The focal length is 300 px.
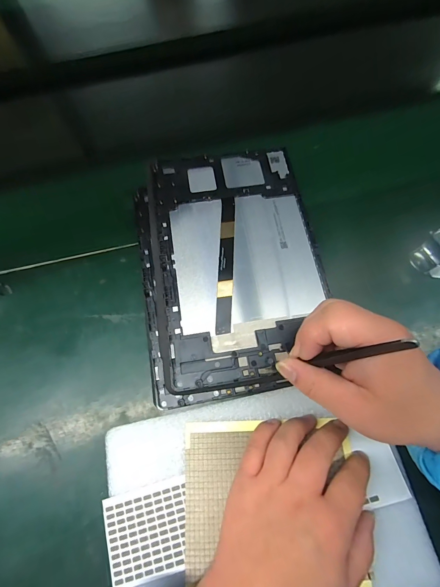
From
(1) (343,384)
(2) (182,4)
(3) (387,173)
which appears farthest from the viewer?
(2) (182,4)

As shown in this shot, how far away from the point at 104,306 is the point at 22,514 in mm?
194

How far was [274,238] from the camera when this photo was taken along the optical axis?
11.57 inches

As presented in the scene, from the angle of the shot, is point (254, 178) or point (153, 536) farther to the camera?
point (254, 178)

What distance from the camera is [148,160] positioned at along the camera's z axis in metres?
0.981

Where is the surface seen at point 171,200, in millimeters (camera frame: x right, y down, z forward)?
(-50, -96, 310)

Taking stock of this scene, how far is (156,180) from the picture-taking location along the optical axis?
0.318 m

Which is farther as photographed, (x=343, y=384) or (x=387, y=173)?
(x=387, y=173)

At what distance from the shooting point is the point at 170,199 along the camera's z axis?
31.0cm

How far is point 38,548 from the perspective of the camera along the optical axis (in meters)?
0.247

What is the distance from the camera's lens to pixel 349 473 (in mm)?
222

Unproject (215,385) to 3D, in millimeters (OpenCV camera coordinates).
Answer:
(-4, 75, 246)

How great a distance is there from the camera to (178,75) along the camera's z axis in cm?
86.1

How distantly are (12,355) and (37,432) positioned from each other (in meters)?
0.084

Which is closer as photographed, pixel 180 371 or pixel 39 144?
pixel 180 371

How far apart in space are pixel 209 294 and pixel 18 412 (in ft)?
0.721

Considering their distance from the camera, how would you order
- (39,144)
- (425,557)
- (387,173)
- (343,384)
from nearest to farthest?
1. (343,384)
2. (425,557)
3. (387,173)
4. (39,144)

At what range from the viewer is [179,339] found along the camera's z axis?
259 mm

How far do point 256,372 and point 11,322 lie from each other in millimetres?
267

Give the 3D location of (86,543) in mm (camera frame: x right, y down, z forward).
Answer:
(-111, 208, 251)

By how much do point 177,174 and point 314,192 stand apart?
0.670 m

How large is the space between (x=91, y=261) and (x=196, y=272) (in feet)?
0.443

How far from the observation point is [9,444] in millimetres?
283
